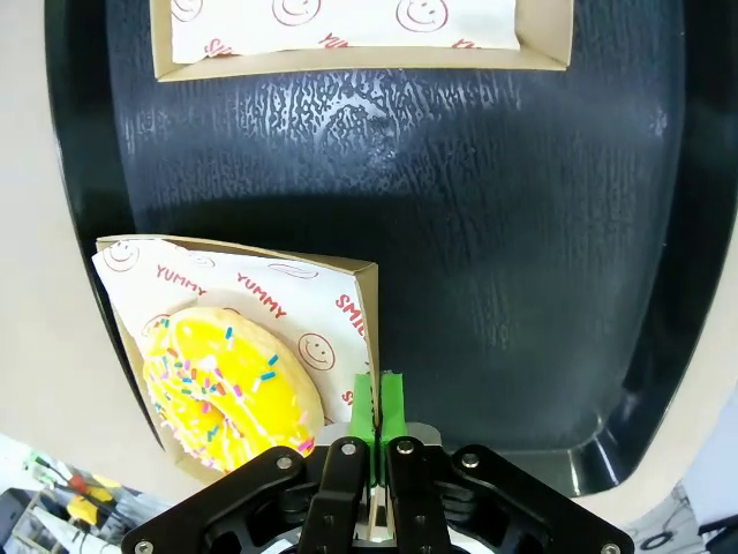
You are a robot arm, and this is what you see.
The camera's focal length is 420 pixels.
Where in the image do you see a brown cardboard box, and how far from the camera (in mm)? Answer "not visible" if you can't see it.
(x=346, y=277), 142 mm
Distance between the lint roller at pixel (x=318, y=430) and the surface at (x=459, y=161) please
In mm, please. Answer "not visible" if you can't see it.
not visible
